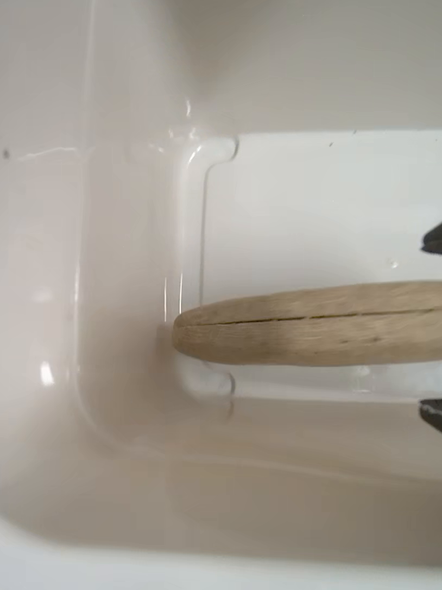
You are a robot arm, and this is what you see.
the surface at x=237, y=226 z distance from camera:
25 centimetres
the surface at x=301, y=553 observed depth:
7 centimetres
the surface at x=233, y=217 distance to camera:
25 centimetres
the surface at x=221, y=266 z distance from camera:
25 centimetres
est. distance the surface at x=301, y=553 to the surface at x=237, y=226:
21 centimetres
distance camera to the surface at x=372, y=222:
25 centimetres
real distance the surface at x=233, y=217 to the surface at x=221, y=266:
3 centimetres
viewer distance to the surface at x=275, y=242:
25 centimetres
